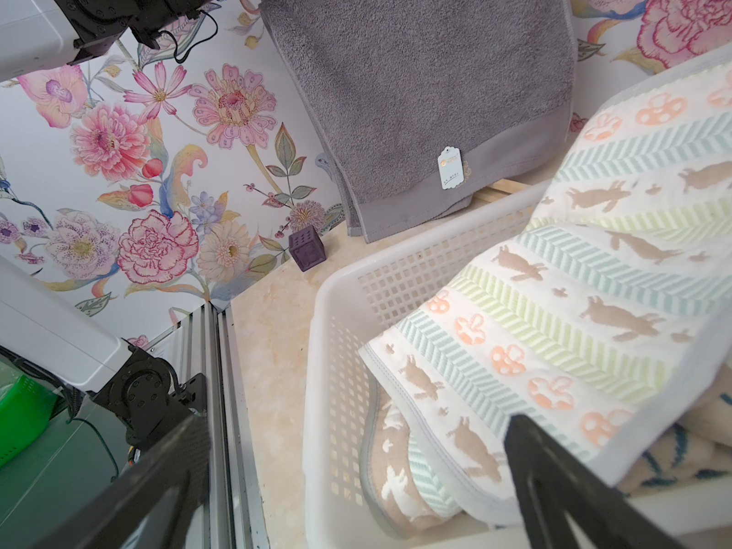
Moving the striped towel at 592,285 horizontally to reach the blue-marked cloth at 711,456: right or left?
right
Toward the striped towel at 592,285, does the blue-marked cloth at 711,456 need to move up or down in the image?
up
